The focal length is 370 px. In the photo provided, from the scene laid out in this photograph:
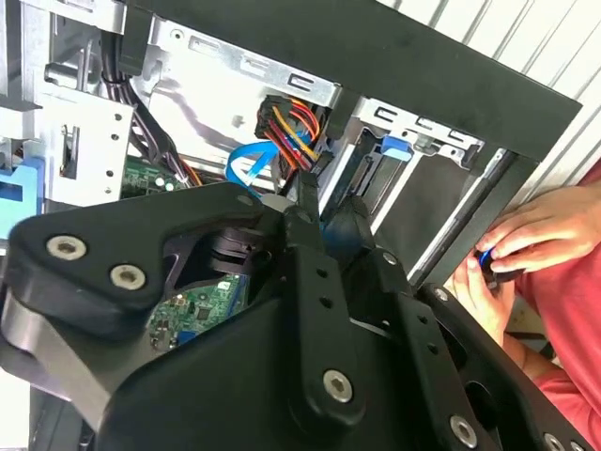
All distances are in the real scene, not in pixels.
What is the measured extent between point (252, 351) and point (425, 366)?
36mm

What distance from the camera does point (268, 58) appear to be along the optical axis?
161mm

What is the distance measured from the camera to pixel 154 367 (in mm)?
60

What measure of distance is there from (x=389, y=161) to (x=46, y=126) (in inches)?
6.97

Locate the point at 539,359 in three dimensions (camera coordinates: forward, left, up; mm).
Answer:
(670, -438, -247)

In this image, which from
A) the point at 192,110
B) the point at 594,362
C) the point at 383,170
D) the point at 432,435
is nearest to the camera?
the point at 432,435

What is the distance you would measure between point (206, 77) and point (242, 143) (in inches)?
2.69

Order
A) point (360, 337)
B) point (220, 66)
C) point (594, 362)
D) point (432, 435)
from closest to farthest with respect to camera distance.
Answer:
point (432, 435)
point (360, 337)
point (220, 66)
point (594, 362)

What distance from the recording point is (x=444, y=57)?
17.0 cm

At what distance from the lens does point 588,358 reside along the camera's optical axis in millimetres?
550

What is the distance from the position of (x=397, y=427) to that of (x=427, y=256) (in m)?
0.20

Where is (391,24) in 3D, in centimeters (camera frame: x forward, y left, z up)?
(15.9, -4.0, 8.5)

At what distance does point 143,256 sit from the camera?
0.07 meters

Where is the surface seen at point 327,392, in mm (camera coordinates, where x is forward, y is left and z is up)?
(61, -5, -28)

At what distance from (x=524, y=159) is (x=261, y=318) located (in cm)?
20.1

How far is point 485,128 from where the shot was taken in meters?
0.20

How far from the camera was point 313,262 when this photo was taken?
93 mm

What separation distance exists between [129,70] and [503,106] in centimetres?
18.0

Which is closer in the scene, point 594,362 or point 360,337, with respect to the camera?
point 360,337

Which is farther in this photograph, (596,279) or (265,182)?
(596,279)

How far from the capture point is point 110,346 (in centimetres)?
6.5

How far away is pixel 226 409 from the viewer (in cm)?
5.8

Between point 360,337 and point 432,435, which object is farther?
point 360,337
